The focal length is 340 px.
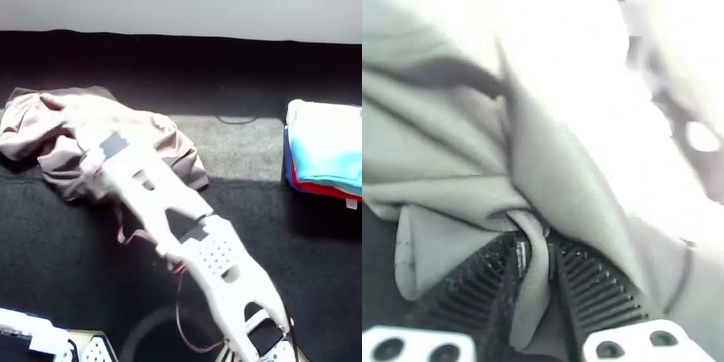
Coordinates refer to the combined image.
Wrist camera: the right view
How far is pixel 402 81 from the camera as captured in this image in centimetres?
13.1

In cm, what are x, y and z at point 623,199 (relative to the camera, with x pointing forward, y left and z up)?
(13.7, -3.3, -0.8)

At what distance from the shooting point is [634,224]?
0.138 meters

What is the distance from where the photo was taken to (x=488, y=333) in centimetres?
8.3

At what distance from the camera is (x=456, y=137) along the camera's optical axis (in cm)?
13.3

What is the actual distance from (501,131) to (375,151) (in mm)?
48

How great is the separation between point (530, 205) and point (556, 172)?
0.058 ft

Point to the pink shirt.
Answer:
(576, 113)

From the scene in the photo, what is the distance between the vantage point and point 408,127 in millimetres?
135

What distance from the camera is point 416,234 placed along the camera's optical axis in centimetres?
13.0

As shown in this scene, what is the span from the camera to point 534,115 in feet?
0.411

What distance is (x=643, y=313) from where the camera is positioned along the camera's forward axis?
0.088 meters

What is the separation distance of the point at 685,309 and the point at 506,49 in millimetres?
125

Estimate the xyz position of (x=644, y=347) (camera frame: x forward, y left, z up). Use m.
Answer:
(0.074, -0.022, -0.036)

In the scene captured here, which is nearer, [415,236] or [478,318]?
[478,318]

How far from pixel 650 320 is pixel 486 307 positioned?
42 millimetres

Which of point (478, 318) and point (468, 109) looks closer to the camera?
point (478, 318)
